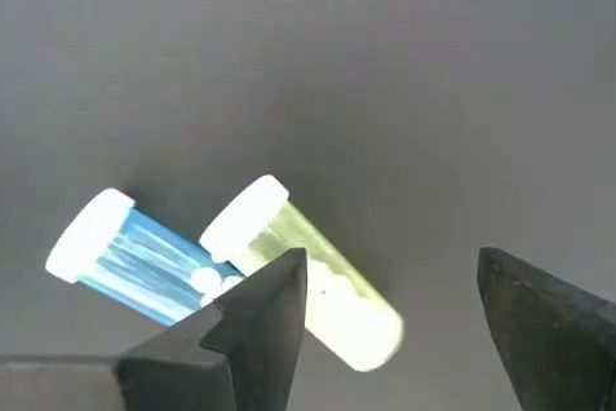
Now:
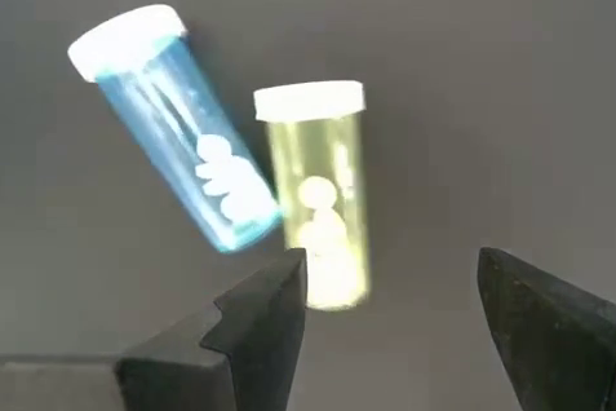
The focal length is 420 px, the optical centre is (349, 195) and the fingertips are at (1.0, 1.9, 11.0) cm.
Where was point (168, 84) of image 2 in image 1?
[139, 246]
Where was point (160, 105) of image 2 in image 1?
[139, 267]
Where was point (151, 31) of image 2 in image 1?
[108, 215]
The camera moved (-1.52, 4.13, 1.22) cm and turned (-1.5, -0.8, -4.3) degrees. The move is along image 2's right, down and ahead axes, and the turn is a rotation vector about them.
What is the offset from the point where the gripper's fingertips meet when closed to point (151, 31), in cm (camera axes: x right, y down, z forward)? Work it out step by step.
Match in image 1: (108, 215)
Lens distortion: small
Corrected for the turn = (108, 215) rotated by (1.5, 0.8, 4.3) degrees = (115, 186)
Shift in y = 186 - 31 = 155 px
Pixels from centre = 186 - 195 = -9 px
Depth = (focal length · move down - pixels from centre · move ahead) / shift = (420 · 4.13 - (-9) · 1.22) / 155 = (1734.6 - (-10.98)) / 155 = 1745.58 / 155 = 11.3 cm
Right of the camera = (x - centre x) · depth / focal length = (151 - 349) · 11.3 / 420 = -5.3 cm
Down from the camera = (y - centre y) · depth / focal length = (31 - 195) · 11.3 / 420 = -4.4 cm
Offset = (right, down, depth) - fingertips = (-5.3, -4.4, 11.3) - (1.0, 1.9, 11.0) = (-6.3, -6.3, 0.3) cm
Would closing now pinch that exact spot? no
